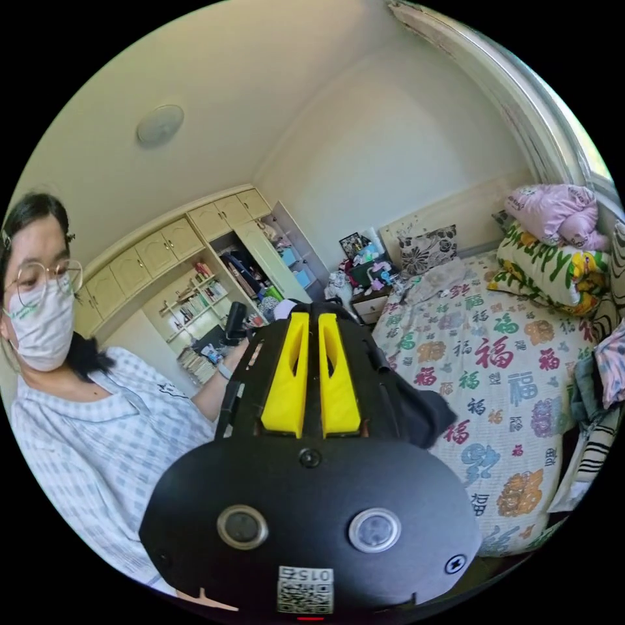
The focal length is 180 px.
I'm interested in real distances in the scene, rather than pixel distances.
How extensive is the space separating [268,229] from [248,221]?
350mm

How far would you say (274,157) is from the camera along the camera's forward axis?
1.89 meters

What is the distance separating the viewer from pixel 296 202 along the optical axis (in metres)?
2.23

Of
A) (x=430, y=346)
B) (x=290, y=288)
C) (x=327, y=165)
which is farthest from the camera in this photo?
(x=290, y=288)

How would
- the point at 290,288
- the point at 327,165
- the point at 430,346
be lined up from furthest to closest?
the point at 290,288, the point at 327,165, the point at 430,346

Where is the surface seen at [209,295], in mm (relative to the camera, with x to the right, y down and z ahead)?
(-1363, -303, 2253)

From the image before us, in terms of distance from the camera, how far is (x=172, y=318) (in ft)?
6.65

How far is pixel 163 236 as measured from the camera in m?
1.62

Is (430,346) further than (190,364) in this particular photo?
No

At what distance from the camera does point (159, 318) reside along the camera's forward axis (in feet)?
6.29

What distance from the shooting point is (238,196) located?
2.19 m

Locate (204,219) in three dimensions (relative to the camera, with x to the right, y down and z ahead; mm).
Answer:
(-1334, -1226, 1892)

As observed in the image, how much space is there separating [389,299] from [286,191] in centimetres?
200.0

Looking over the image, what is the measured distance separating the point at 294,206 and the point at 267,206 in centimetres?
50.9

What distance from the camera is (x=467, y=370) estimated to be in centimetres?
62.4

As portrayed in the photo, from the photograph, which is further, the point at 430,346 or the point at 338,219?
the point at 338,219

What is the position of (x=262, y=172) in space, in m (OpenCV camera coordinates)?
(-0.702, -2.103, 2.126)

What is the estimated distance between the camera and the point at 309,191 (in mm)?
2020

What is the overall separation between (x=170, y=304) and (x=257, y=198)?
6.444ft

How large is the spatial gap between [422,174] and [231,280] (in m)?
2.39

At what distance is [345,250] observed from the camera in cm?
224.8

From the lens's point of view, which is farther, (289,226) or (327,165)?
(289,226)

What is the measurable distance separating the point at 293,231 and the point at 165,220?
175.0 centimetres
